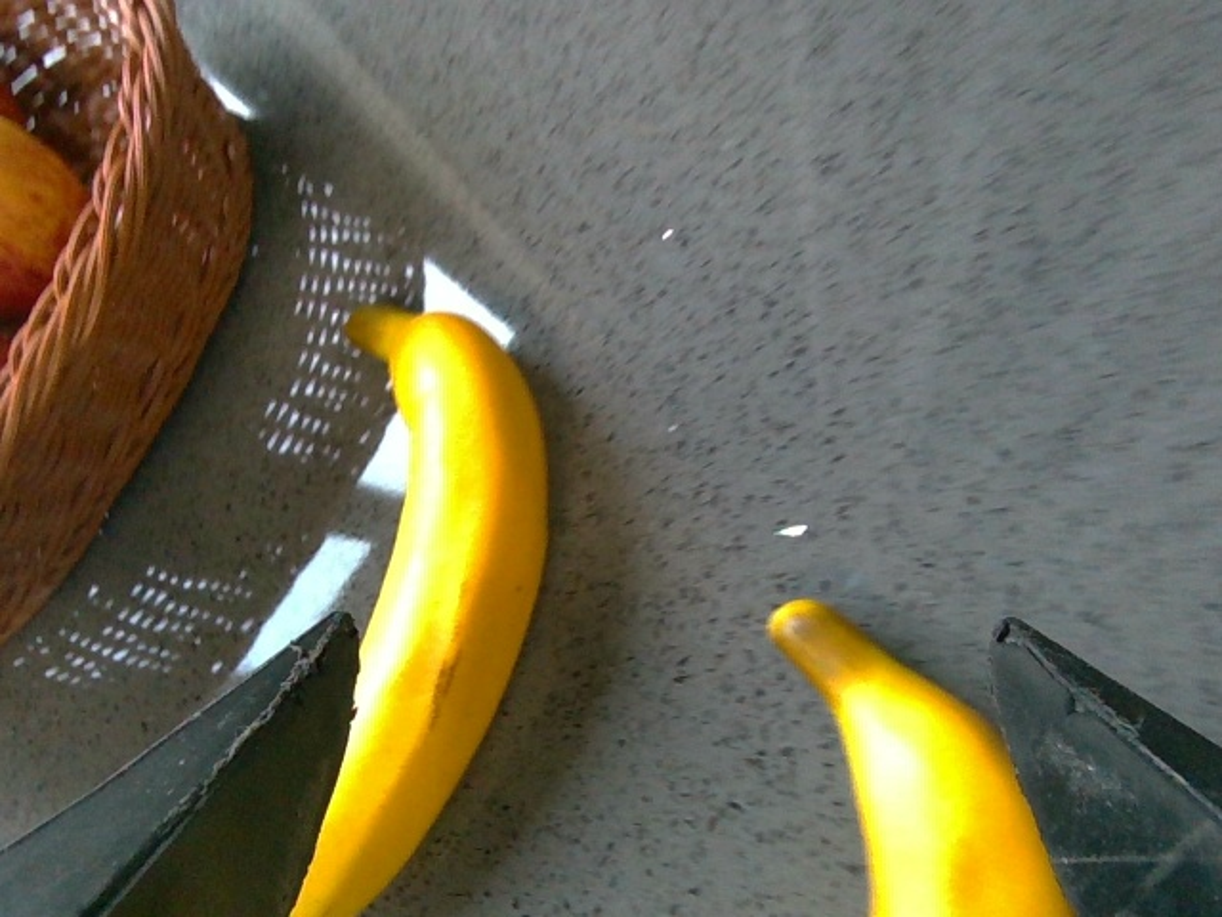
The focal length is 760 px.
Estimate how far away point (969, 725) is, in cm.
16.0
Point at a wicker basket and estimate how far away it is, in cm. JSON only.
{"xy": [104, 75], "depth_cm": 30.0}
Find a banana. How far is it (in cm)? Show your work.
Location: (461, 587)
Edges: (407, 859), (457, 315)
Size in pixels = sqrt((457 - 407)^2 + (859 - 315)^2) = 546 px
Actual size: about 14.9 cm
Distance from the camera = focal length * actual size / size in pixels = 760 * 14.9 / 546 = 20.7 cm
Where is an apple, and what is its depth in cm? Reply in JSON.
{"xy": [44, 199], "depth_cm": 24.2}
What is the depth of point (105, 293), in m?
0.209
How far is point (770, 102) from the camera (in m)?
0.231
